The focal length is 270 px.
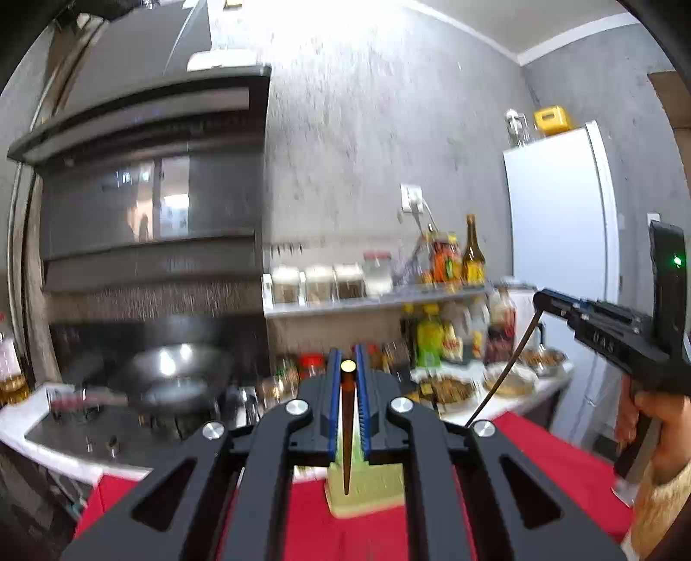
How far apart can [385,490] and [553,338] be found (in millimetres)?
952

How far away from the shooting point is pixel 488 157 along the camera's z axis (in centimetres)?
98.0

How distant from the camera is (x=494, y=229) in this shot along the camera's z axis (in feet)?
3.35

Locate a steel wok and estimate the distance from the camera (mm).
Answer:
(173, 376), 633 mm

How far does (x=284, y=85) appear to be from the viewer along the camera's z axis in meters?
0.70

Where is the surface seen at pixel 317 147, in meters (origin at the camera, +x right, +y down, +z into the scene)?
(-0.087, -0.464, 0.773)

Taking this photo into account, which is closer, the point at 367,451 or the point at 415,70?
the point at 367,451

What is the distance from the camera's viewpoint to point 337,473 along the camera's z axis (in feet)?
1.01

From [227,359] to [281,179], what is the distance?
548mm

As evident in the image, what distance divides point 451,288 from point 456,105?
2.775ft

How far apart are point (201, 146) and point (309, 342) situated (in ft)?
2.28

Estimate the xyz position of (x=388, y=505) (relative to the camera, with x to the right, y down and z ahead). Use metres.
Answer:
(0.074, 0.360, 0.334)

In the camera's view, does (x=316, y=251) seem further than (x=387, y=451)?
Yes

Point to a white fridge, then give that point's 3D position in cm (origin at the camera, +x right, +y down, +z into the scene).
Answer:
(562, 216), at (86.0, -29.3, 76.1)

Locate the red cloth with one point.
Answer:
(552, 458)

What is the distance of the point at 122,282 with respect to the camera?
0.61 metres

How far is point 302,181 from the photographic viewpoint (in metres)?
0.77

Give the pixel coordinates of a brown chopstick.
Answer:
(346, 440)

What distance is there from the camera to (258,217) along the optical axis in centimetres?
70.2

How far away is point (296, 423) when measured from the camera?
6.9cm

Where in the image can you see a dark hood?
(146, 181)

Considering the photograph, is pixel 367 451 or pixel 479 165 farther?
pixel 479 165

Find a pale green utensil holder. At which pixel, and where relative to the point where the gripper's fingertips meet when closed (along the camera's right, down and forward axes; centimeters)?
[367,491], offset (3.5, 27.2, 19.1)
